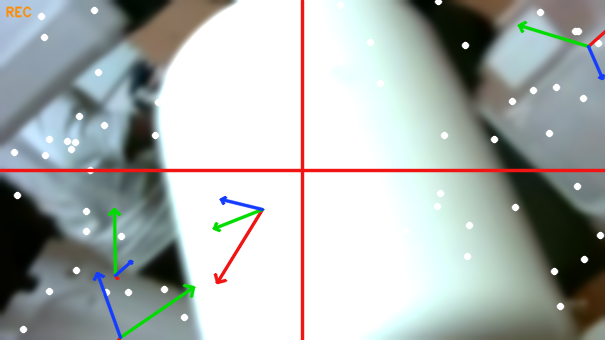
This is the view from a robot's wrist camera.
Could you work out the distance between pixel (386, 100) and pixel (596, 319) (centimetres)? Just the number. 40.4
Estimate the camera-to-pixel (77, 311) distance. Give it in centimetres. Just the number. 36.2
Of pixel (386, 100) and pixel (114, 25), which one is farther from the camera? pixel (114, 25)
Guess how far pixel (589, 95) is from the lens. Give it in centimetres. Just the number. 54.8
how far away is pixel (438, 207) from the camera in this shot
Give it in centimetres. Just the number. 8.5
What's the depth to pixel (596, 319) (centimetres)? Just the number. 40.4
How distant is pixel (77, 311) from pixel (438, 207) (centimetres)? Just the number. 33.5
